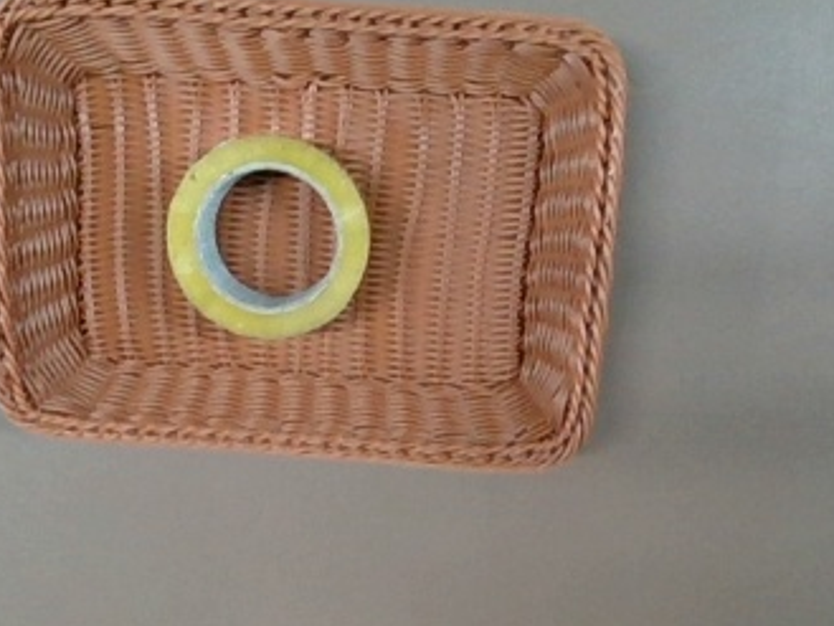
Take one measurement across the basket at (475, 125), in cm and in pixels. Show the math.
True span ≈ 24.4 cm
Opposite edges: (276, 451), (308, 3)
Span in the image = √((308 − 276)² + (451 − 3)²) = 449 px
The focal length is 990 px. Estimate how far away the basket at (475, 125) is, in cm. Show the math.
Distance = focal length × true span ÷ span in the image = 990 × 24.4 ÷ 449 = 53.8 cm
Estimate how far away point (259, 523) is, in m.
0.640
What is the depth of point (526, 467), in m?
0.564
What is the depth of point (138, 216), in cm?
59.4
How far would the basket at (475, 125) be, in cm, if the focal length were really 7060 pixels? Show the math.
Distance = focal length × true span ÷ span in the image = 7060 × 24.4 ÷ 449 = 383.7 cm
